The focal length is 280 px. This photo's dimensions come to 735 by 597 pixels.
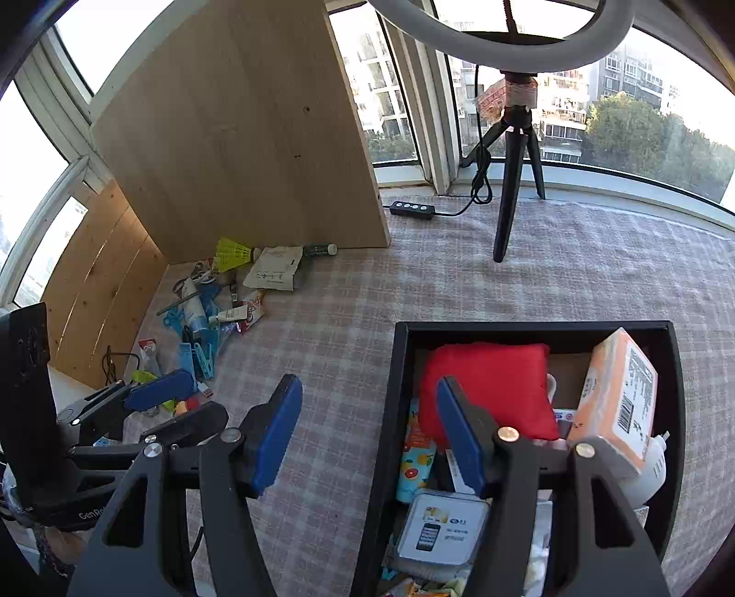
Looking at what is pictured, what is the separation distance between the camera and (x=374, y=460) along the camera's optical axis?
10.00 inches

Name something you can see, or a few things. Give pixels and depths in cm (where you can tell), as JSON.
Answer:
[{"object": "black bin", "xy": [398, 358], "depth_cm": 25.2}, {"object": "orange tissue pack", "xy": [618, 400]}, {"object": "red cushion", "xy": [489, 386], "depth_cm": 20.9}]

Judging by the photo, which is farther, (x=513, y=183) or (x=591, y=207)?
(x=591, y=207)

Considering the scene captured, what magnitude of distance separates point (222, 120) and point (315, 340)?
1.029ft

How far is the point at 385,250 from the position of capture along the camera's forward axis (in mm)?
379

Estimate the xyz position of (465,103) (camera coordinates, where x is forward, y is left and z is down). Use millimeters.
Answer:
(300, -134, -278)

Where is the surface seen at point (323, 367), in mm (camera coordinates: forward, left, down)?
(322, 52, 71)

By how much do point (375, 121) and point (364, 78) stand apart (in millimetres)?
79

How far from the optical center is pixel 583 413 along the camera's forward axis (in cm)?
17.0

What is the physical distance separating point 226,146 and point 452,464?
0.451 meters

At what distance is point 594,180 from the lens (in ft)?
1.042

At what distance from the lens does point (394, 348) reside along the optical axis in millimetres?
258

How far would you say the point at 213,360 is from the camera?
37.5 cm

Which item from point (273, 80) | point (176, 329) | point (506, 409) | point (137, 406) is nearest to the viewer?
point (137, 406)

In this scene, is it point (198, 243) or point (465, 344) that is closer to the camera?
point (465, 344)

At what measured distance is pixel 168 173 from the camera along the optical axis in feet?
1.159

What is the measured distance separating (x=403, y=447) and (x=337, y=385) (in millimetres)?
105

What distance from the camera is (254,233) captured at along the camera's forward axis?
0.418 meters
